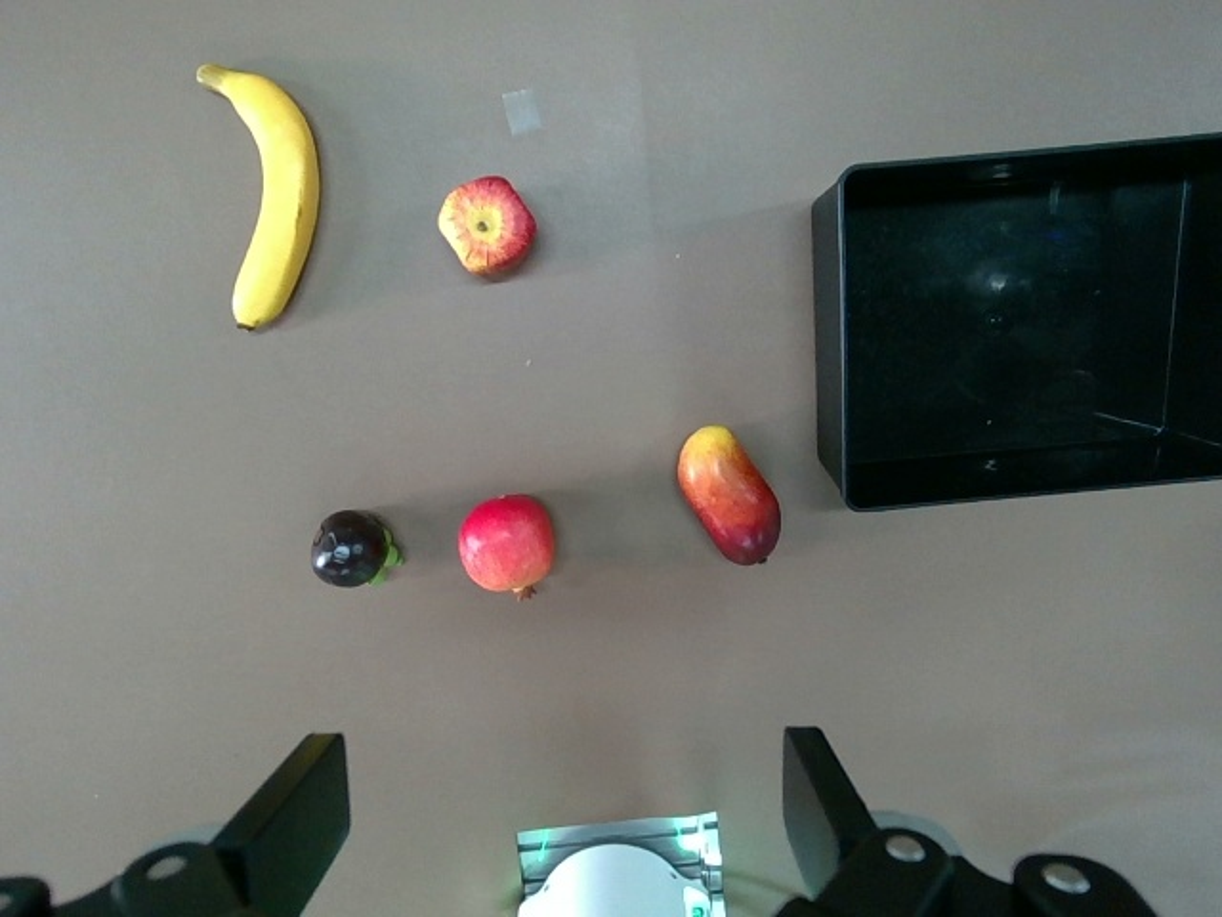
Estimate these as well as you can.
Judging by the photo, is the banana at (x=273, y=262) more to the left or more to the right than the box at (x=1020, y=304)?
left
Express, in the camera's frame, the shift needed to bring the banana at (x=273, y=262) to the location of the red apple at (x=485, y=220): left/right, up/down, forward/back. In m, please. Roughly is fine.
0.16 m right / 0.02 m up / 0.03 m back
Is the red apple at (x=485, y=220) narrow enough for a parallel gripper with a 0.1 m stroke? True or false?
true
